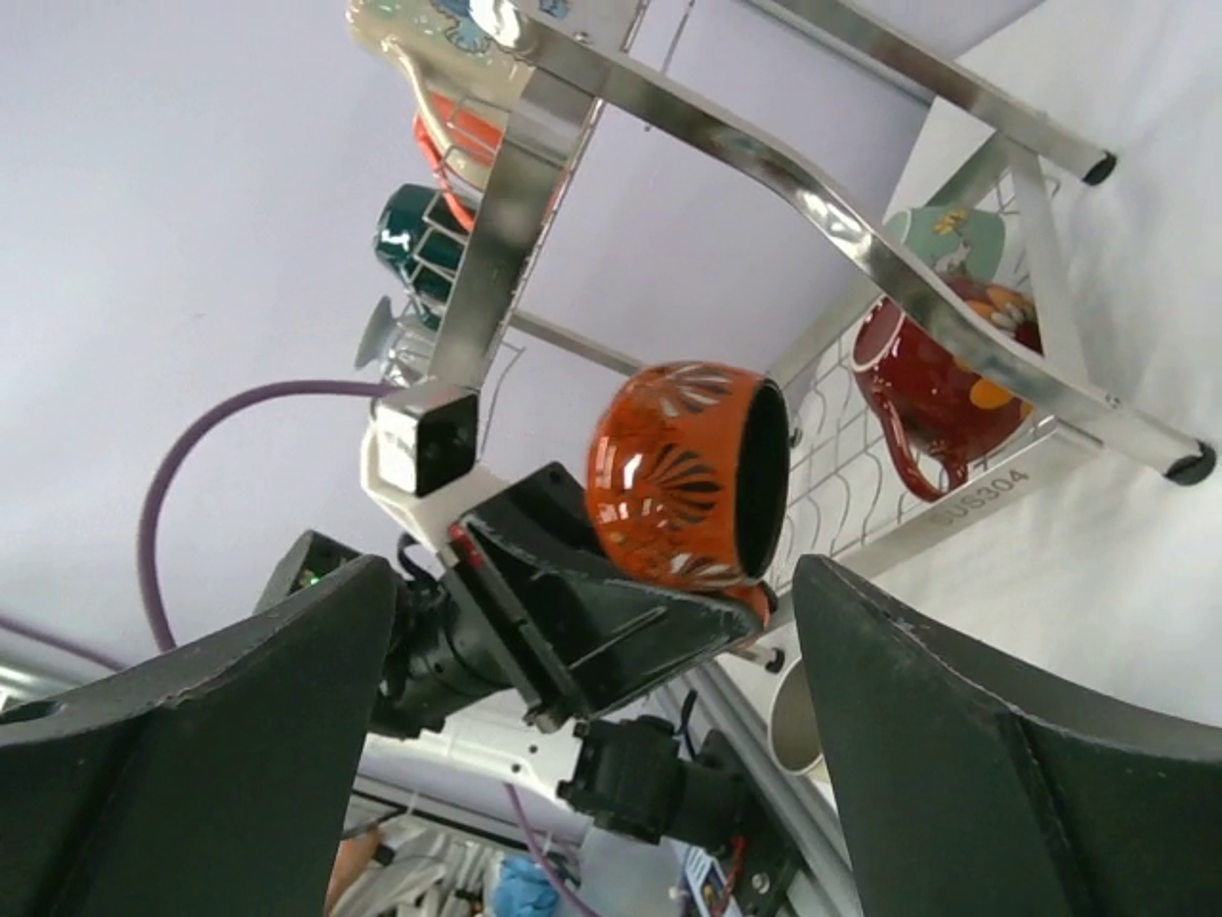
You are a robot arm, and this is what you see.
1. To grasp the glossy orange-red ceramic cup located at [690, 453], what opening width is needed? I need it in inches. Roughly is fine. Return JSON.
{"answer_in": 3}
2. Which is more close to camera, the red mug located at [936, 405] or the glossy orange-red ceramic cup located at [690, 453]? Return JSON.
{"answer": "glossy orange-red ceramic cup"}
